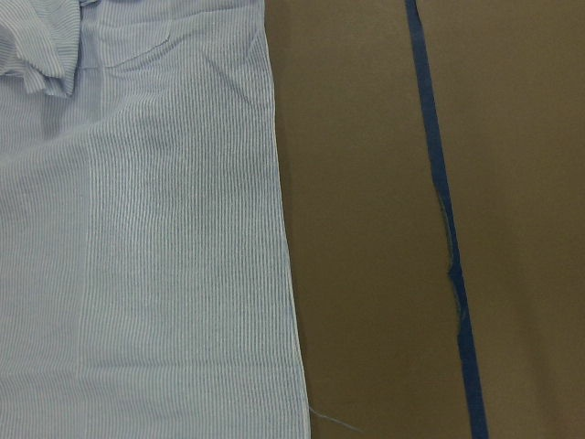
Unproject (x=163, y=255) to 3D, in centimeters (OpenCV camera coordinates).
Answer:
(-9.6, 2.8, 31.3)

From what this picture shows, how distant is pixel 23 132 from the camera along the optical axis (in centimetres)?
34.9

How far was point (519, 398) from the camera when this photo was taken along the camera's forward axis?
0.260m

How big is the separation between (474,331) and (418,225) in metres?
0.077

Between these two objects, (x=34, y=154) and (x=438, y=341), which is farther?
(x=34, y=154)

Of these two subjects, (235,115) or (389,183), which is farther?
(235,115)

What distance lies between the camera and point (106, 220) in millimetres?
324

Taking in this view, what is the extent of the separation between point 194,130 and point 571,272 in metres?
0.280

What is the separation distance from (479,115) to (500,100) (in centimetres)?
1.8

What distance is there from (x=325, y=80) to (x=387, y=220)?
0.116 metres

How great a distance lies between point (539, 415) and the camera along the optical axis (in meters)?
0.257

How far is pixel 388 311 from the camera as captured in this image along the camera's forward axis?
283 millimetres

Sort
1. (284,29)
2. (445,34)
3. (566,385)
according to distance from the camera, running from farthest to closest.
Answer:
(284,29), (445,34), (566,385)

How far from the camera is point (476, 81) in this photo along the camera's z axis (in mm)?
300

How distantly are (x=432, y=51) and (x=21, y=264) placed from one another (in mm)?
352

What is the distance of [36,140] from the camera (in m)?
0.345

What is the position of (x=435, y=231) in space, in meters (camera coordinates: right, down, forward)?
(0.096, 0.009, 0.287)

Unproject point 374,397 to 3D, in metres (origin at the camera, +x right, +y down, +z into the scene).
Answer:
(0.052, 0.116, 0.275)

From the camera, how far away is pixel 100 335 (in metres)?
0.307

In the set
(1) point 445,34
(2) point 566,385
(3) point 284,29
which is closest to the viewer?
(2) point 566,385

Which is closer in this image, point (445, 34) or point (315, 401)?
point (315, 401)

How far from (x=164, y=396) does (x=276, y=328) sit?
90 millimetres

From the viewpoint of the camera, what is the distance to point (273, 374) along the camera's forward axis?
285 mm
